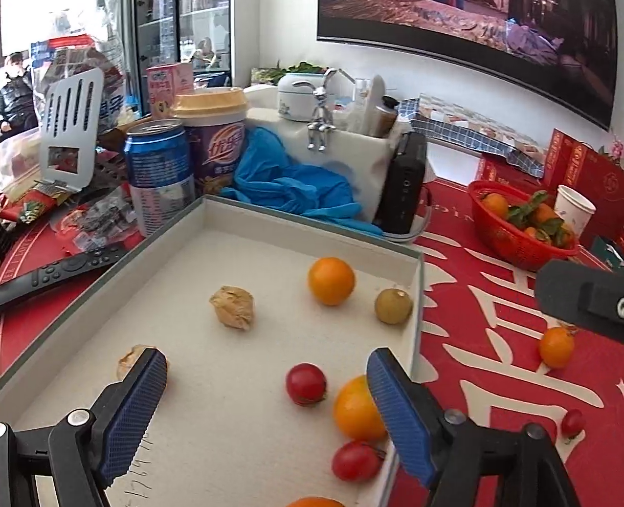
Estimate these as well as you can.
From where the picture was taken, the surface at [164, 90] is about 11 in away.
From where the picture was taken, the surface at [210, 149] is about 11 in away.
From where the picture was taken, the surface at [341, 112] is about 11 in away.
From where the picture was taken, the surface at [171, 449] is about 5 in away.
From where the picture was taken, the surface at [132, 318] is about 8 in away.
From where the picture was taken, the surface at [433, 65] is about 58 in away.
